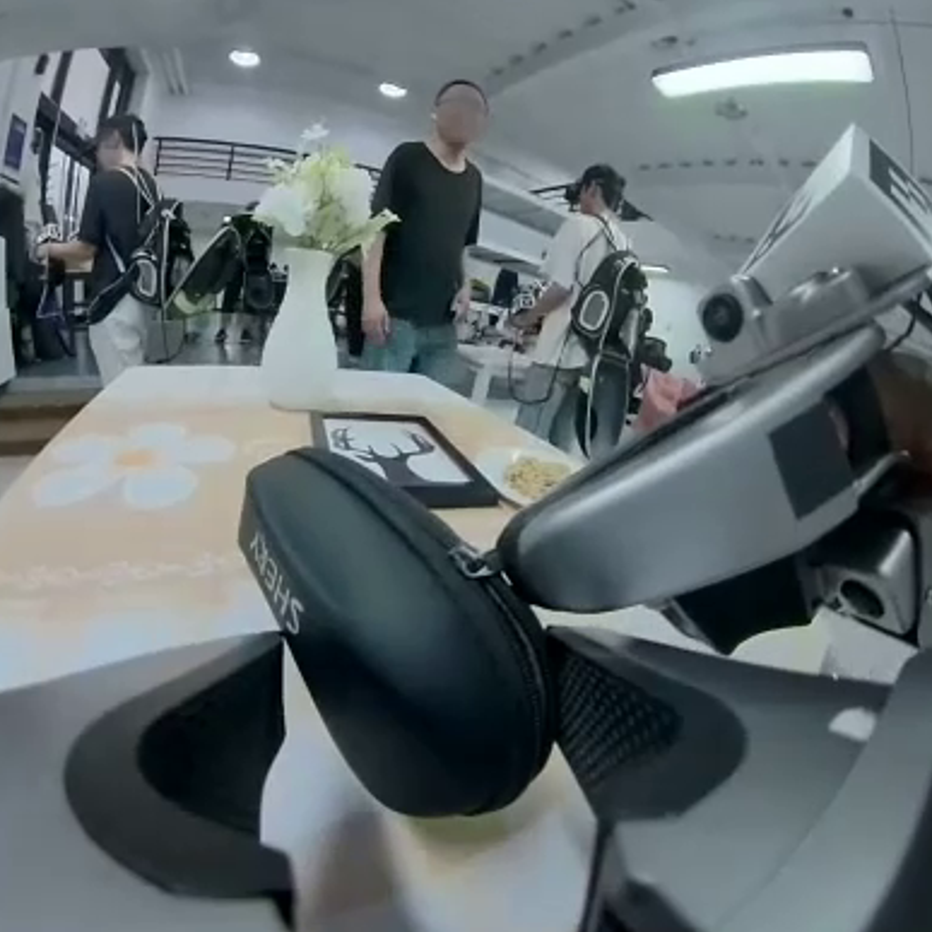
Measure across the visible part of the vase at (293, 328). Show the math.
Real span ≈ 7.6 cm
Edges: (270, 328), (331, 328)
Apparent span = 331 - 270 = 61 px
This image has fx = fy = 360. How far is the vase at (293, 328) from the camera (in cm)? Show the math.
Distance from the camera = focal length * real span / apparent span = 360 * 7.6 / 61 = 44.9 cm
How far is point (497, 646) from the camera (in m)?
0.083
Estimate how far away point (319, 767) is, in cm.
11.2
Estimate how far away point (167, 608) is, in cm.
15.8
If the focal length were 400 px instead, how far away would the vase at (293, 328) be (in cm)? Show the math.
Distance from the camera = focal length * real span / apparent span = 400 * 7.6 / 61 = 49.8 cm
